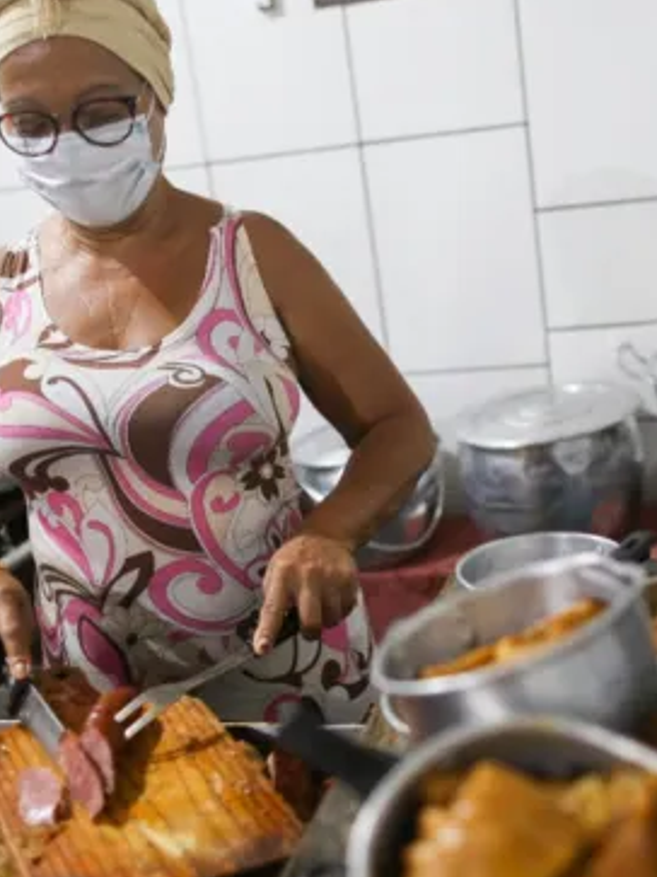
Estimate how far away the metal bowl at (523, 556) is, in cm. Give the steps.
Opposite edges: (450, 580), (616, 541)
Actual size ≈ 22.8 cm
Size in the image = √((616 − 450)² + (580 − 541)²) = 171 px
Focal length ≈ 1160 px
Depth = focal length × actual size / size in the image = 1160 × 22.8 / 171 = 154.7 cm
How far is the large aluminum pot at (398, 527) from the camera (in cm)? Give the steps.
Opposite edges: (301, 497), (446, 497)
Actual size ≈ 29.4 cm
Size in the image = 446 − 301 = 145 px
Depth = focal length × actual size / size in the image = 1160 × 29.4 / 145 = 235.2 cm
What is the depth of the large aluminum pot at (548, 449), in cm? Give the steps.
Opposite edges: (456, 458), (643, 458)
Actual size ≈ 34.4 cm
Size in the image = 643 − 456 = 187 px
Depth = focal length × actual size / size in the image = 1160 × 34.4 / 187 = 213.4 cm
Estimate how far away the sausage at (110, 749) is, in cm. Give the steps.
Opposite edges: (121, 686), (107, 799)
Actual size ≈ 10.6 cm
Size in the image = √((121 − 107)² + (799 − 686)²) = 114 px
Depth = focal length × actual size / size in the image = 1160 × 10.6 / 114 = 107.9 cm
